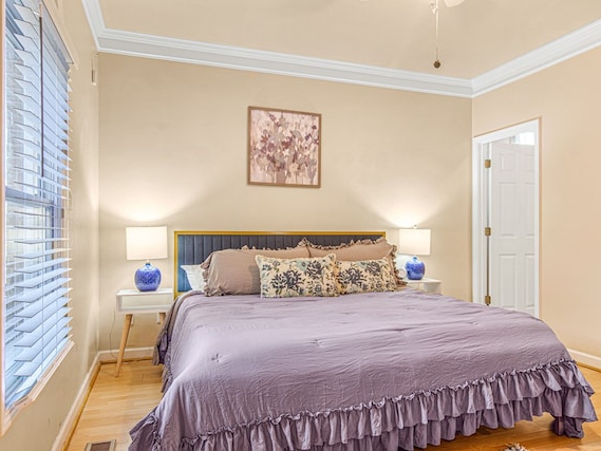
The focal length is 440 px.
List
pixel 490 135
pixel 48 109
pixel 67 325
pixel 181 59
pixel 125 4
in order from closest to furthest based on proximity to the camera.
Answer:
pixel 48 109, pixel 67 325, pixel 125 4, pixel 181 59, pixel 490 135

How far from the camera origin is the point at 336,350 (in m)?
2.03

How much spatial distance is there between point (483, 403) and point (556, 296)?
7.43ft

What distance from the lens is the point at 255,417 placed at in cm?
181

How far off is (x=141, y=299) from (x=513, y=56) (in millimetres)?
4115

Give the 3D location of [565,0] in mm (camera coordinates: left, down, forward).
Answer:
(-1910, -1620, 3100)

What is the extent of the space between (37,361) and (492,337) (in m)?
2.13

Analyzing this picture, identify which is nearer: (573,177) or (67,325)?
(67,325)

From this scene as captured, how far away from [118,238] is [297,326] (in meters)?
2.21

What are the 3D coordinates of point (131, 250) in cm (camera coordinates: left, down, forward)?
(135, 20, 352)

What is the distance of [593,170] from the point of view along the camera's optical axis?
3585 millimetres

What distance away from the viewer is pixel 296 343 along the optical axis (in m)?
2.03

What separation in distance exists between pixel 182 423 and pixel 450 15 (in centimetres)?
330

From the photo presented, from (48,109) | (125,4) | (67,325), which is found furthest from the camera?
(125,4)

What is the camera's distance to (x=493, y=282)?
4831 mm

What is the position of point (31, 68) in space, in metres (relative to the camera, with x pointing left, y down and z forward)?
(1.01, -0.59, 1.65)

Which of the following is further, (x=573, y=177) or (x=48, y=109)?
(x=573, y=177)

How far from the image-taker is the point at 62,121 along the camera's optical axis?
2284 mm

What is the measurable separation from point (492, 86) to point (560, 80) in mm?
836

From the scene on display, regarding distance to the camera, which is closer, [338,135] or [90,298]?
[90,298]

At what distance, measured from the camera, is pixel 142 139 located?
387 centimetres

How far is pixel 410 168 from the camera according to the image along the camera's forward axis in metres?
4.73

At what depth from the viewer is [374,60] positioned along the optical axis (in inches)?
169
